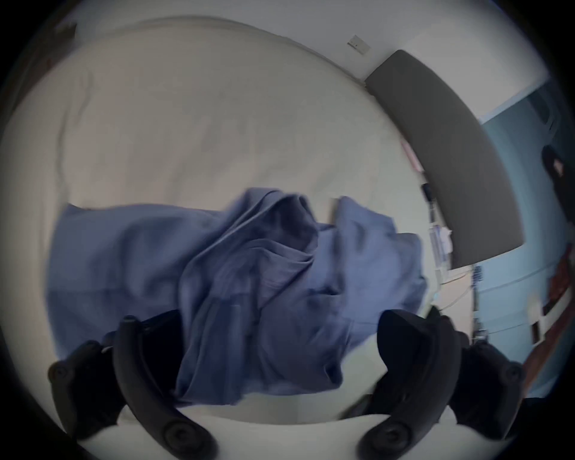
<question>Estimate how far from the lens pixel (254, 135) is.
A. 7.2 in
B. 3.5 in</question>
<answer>A</answer>
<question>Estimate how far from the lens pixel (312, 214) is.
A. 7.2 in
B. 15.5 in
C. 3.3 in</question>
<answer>A</answer>
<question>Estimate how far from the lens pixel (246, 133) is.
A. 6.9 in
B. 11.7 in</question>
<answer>A</answer>
